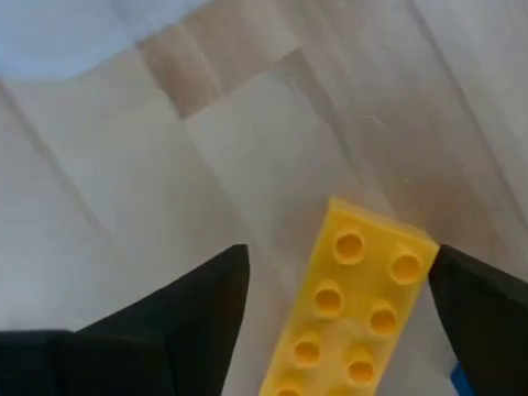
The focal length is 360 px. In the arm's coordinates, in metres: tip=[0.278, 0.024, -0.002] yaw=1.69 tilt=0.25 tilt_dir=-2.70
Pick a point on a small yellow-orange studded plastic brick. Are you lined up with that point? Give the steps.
Small yellow-orange studded plastic brick: pixel (374, 253)
Spot straight below the gripper: (342, 258)
Error right in the picture ≈ 0.008 m
Error up in the picture ≈ 0.005 m
Picture right, in the arm's axes = (cos(yaw), sin(yaw)) = (cos(1.69), sin(1.69)) = (-0.119, 0.993)
Picture up, in the arm's axes = (-sin(yaw), cos(yaw)) = (-0.993, -0.119)
Move = error right × picture right + error up × picture up = 0.008 × (-0.119, 0.993) + 0.005 × (-0.993, -0.119) = (-0.006, 0.007) m
Goal = tip + move = (0.278, 0.024) + (-0.006, 0.007) = (0.272, 0.031) m
Distance to move = √((-0.006)² + 0.007²) = 0.009 m
Lined up (within 0.02 m)? 0.009 < 0.02, so yes
